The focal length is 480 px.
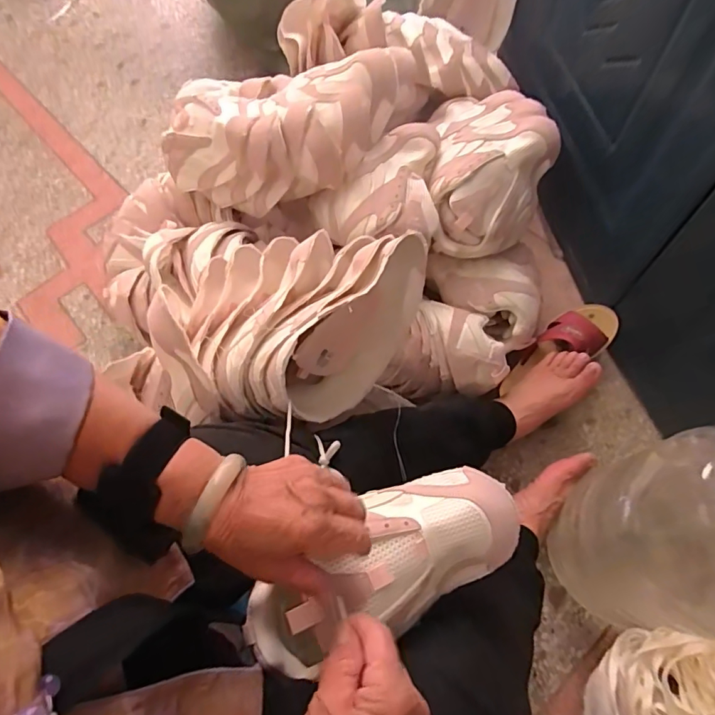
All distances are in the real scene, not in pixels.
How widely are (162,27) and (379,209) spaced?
3.623 feet

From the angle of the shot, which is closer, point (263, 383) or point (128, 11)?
point (263, 383)

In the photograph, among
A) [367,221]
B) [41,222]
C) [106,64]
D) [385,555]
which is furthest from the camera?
[106,64]

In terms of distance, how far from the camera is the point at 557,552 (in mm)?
653

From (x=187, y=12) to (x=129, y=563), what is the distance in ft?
4.923

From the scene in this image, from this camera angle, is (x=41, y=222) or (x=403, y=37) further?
(x=41, y=222)

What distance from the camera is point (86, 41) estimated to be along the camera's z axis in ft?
4.158

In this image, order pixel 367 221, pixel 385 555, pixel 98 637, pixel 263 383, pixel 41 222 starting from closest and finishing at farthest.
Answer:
pixel 98 637 < pixel 385 555 < pixel 263 383 < pixel 367 221 < pixel 41 222

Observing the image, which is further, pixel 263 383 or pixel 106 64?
pixel 106 64

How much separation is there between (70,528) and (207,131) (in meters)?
0.598

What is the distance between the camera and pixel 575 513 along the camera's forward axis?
60.7cm

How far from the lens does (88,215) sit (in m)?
1.017

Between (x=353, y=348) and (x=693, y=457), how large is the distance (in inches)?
14.32

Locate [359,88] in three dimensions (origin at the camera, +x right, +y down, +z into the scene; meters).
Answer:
(0.003, -0.351, 0.636)

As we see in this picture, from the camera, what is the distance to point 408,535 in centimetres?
39.3

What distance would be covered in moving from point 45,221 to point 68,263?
0.445ft

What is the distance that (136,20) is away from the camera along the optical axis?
4.109 ft

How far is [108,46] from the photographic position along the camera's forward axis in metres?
1.253

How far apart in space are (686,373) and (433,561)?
0.476m

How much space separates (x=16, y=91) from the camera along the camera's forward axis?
121.0cm

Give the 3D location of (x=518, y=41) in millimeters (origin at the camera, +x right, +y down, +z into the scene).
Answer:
(297, -583, 900)

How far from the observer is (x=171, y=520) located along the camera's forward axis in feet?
0.953

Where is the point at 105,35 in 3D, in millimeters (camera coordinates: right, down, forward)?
(-661, -843, 1269)
